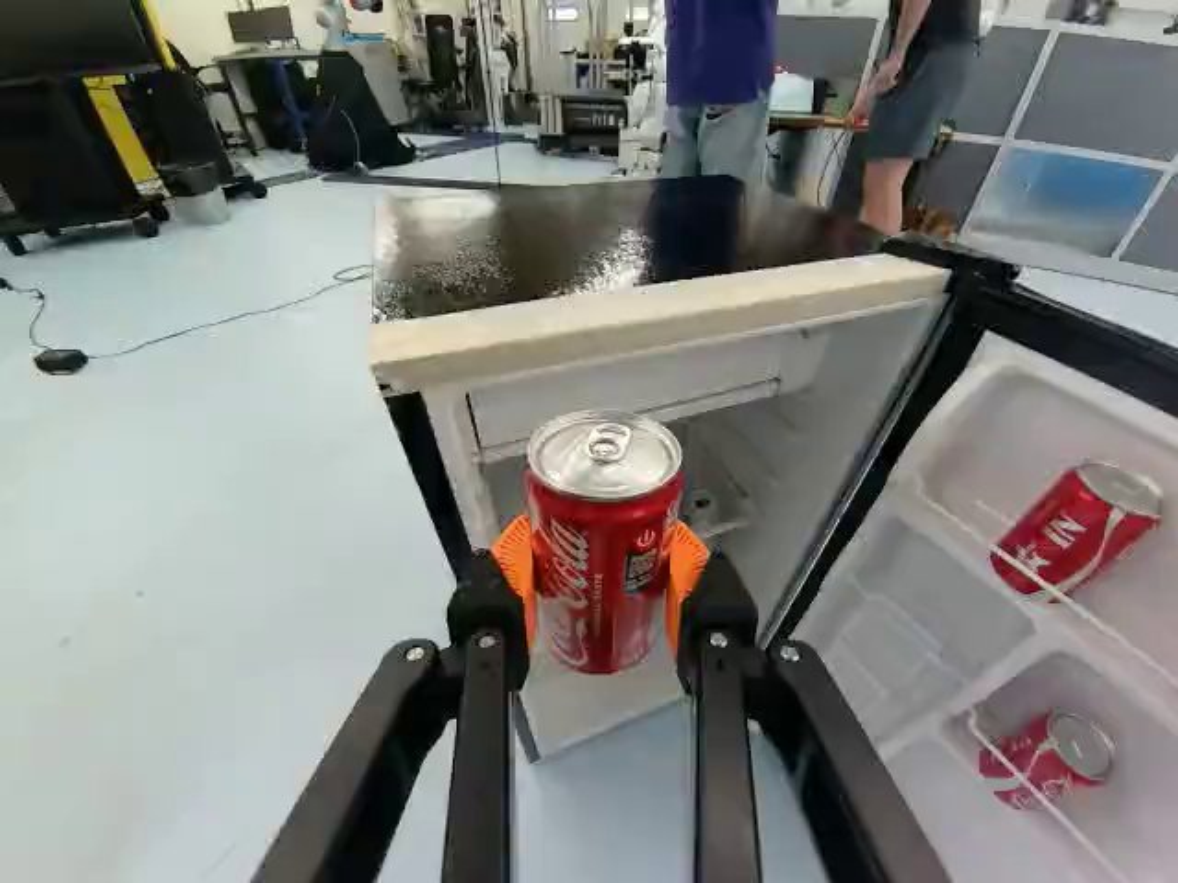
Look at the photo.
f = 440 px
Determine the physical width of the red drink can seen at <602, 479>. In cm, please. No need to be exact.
Looks like 5 cm.
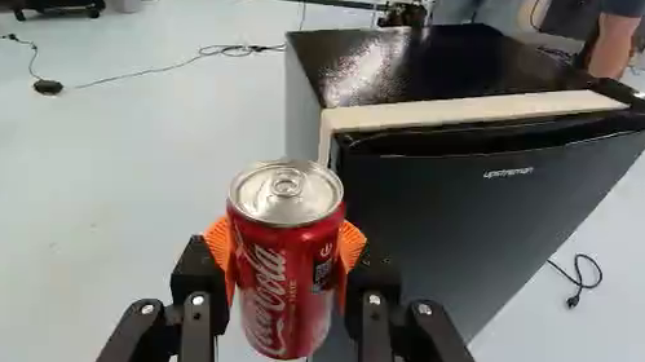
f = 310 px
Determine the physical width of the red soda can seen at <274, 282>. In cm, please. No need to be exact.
Looks like 5 cm.
